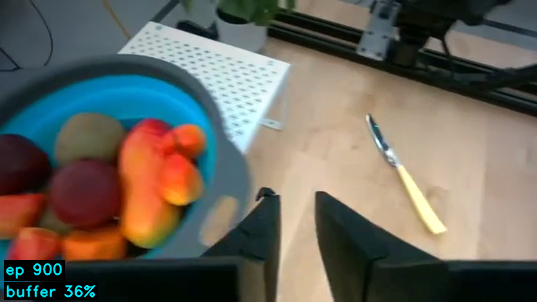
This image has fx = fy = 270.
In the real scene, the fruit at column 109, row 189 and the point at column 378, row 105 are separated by 44.4 centimeters, point to point.
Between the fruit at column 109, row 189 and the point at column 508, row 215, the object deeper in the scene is the point at column 508, row 215.
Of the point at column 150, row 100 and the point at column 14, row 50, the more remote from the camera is the point at column 14, row 50.
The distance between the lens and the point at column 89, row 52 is 174.7 centimeters.
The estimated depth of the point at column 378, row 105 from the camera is 48.8 centimeters.
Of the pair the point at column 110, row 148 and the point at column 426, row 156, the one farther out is the point at column 426, row 156.
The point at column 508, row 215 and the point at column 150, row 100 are 49.7 centimeters apart.
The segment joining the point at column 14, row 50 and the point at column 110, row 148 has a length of 227.3 centimeters.
